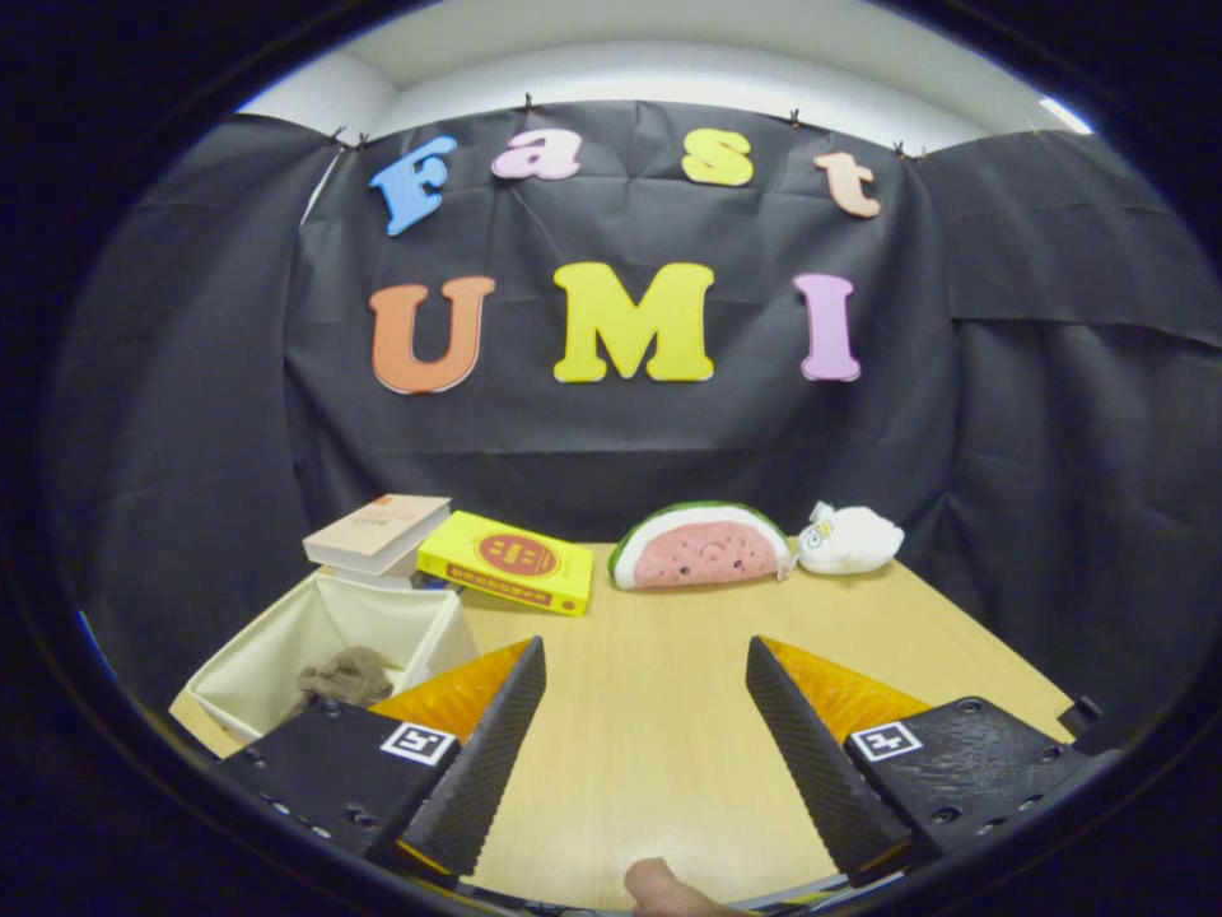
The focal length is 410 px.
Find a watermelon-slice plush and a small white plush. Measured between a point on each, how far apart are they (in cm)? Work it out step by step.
Watermelon-slice plush: at (700, 548), depth ≈ 62.6 cm
Small white plush: at (847, 540), depth ≈ 64.1 cm
Offset across the image ≈ 25.7 cm
Depth offset = 64.1 - 62.6 = 1.5 cm
Total distance = sqrt(offset across the image^2 + depth offset^2) = sqrt(25.7^2 + 1.5^2) = 25.7 cm
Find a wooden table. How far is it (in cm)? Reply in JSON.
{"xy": [647, 713], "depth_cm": 36.1}
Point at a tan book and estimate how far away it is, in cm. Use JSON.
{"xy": [379, 533], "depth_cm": 55.4}
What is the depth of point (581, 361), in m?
0.88
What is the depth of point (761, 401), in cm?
92.1
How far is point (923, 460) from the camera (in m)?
0.96
